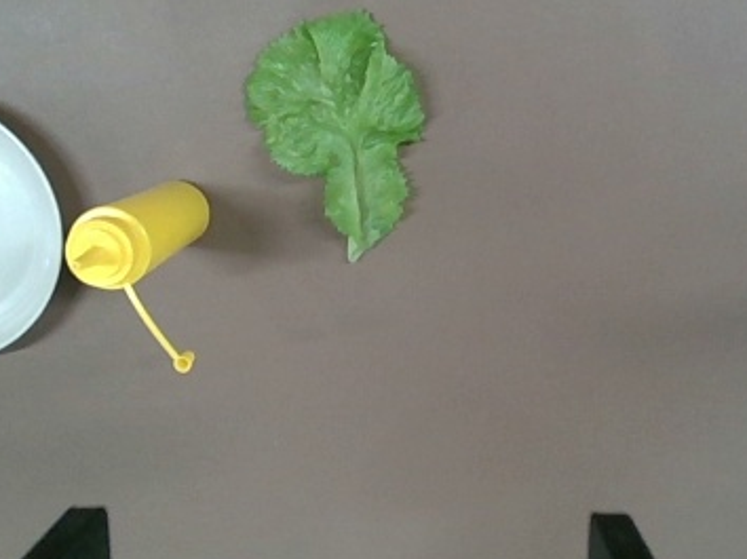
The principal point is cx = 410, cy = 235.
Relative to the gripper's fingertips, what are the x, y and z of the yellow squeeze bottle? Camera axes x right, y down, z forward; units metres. -0.152, -0.056, 0.297
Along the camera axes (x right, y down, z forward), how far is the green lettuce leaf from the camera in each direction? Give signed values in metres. -0.051, -0.090, 0.571
